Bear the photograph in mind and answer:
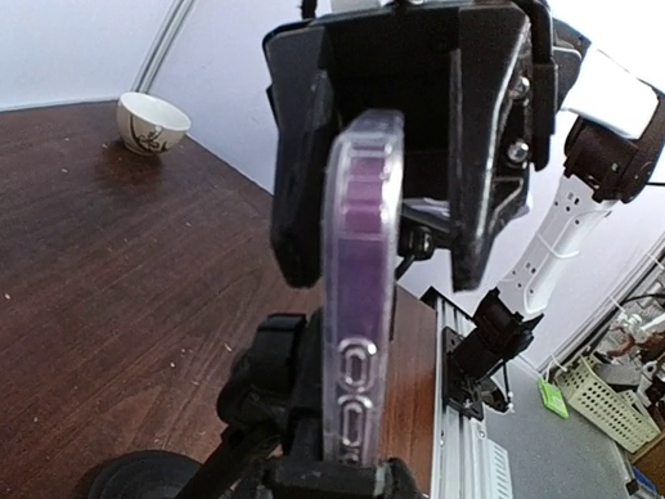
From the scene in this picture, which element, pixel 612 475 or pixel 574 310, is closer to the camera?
pixel 612 475

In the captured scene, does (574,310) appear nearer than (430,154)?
No

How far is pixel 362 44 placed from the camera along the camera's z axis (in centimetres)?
12.5

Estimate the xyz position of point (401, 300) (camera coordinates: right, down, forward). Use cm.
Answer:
(11.5, 8.4, 70.6)

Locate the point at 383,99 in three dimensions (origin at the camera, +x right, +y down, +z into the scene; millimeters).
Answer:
(17, -50, 137)

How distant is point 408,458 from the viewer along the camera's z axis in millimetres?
406

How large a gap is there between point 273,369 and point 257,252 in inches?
18.30

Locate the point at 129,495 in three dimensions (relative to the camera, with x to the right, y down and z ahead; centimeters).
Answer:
(-12.5, 15.3, 21.8)

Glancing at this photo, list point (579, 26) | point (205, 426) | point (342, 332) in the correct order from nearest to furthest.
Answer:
point (342, 332) → point (205, 426) → point (579, 26)

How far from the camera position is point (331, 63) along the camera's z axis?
12.5 centimetres

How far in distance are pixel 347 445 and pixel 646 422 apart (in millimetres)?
1005

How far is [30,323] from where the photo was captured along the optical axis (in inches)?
10.89

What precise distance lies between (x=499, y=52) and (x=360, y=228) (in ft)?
0.228

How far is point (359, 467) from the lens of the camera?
7.6cm

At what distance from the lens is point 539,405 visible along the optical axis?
2.235ft

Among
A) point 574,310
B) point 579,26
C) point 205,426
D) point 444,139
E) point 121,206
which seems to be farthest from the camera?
point 574,310

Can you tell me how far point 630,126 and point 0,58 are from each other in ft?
2.443

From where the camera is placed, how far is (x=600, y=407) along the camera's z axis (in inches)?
28.98

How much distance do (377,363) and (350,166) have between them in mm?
34

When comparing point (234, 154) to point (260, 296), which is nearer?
point (260, 296)

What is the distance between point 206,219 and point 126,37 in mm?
404

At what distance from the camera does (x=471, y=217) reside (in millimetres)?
79

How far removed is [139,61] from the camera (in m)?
0.730
